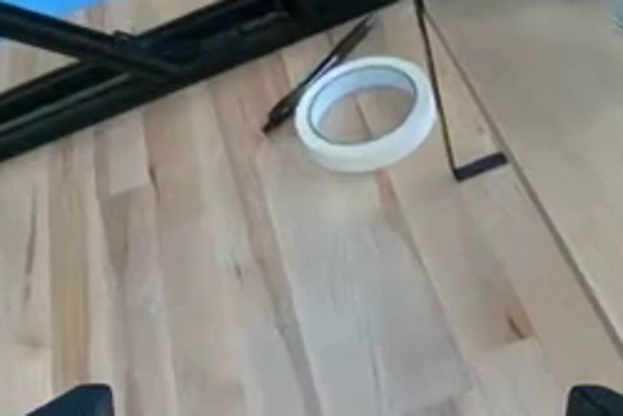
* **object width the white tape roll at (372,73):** 10 cm
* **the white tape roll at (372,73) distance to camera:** 62 cm
